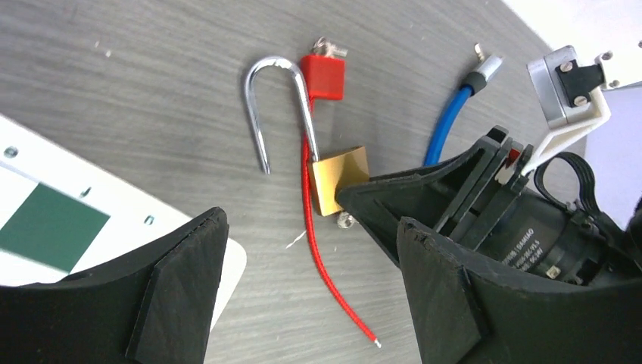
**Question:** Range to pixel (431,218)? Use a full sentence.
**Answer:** Pixel (431,218) sits 21.8 cm from the camera.

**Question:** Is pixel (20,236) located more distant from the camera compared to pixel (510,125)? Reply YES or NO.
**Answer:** NO

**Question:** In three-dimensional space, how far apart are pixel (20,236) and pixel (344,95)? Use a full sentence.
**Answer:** Going straight from pixel (20,236) to pixel (344,95) covers 23.5 cm.

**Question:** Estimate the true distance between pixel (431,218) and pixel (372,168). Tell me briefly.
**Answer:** Straight-line distance, pixel (431,218) to pixel (372,168): 10.3 cm.

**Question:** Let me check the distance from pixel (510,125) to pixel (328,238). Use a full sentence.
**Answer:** The distance separating pixel (510,125) and pixel (328,238) is roughly 35.3 cm.

